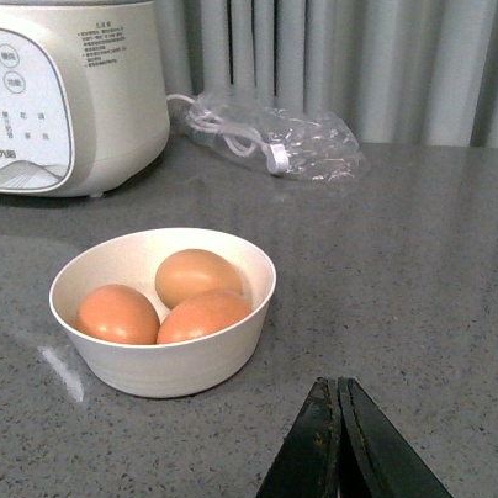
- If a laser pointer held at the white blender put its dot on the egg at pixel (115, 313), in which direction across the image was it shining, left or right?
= right
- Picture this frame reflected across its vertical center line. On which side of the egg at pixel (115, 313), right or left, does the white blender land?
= right
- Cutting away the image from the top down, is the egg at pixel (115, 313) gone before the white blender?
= no
